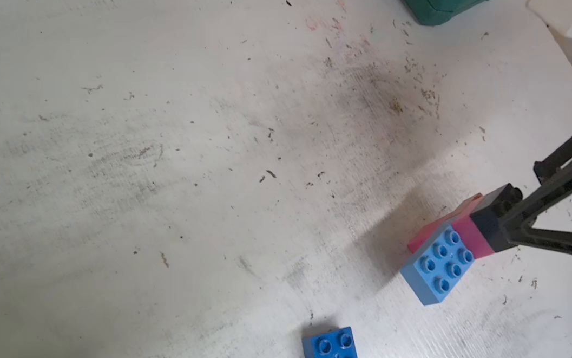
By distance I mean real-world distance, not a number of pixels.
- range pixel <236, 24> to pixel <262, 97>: 6.9 centimeters
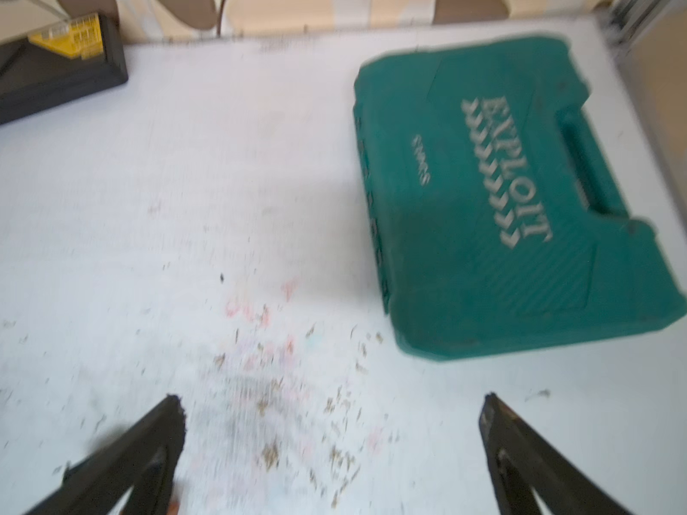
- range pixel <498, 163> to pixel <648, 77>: 25.6 centimeters
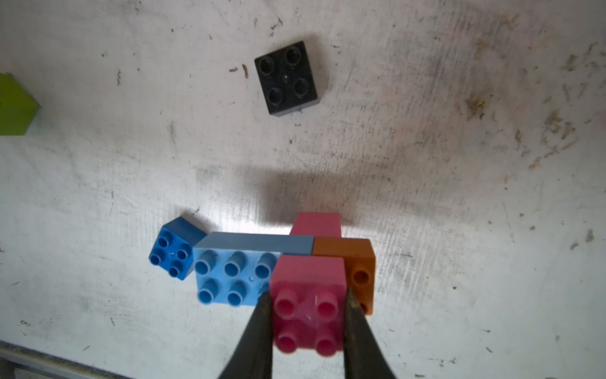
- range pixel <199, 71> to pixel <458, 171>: 19.6 centimeters
